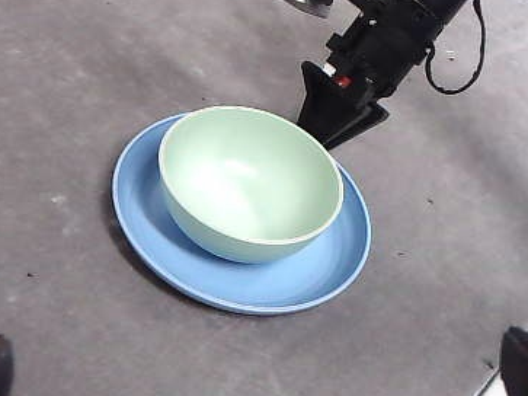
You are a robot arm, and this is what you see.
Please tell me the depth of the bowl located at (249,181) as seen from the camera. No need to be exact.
54 centimeters
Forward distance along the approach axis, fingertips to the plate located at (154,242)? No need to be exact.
32 centimeters
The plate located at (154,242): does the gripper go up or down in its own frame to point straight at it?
down
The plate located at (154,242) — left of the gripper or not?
yes
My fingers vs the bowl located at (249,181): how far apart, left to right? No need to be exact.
left by 1 centimeter
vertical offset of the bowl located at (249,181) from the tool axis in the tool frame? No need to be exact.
down by 11 centimeters
